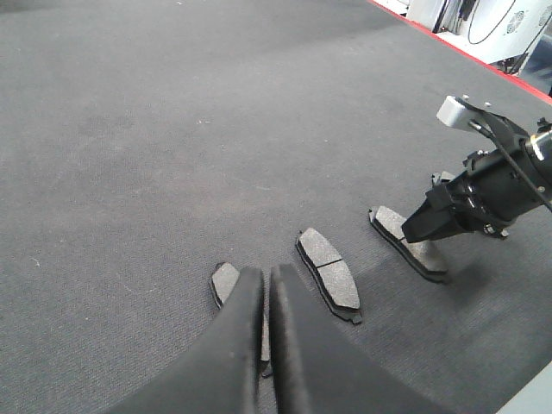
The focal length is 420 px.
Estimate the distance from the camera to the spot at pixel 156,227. Approximately 44.6 centimeters
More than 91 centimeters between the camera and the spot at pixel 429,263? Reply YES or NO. NO
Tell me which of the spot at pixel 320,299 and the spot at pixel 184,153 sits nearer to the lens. The spot at pixel 320,299
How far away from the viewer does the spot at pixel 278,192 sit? Approximately 50.9 centimeters
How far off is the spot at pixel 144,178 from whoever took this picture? Approximately 49.6 centimeters
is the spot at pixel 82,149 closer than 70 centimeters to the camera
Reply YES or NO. YES
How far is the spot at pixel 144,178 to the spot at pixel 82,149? Approximately 9.0 centimeters
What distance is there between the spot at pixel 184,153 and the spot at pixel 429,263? Approximately 31.4 centimeters
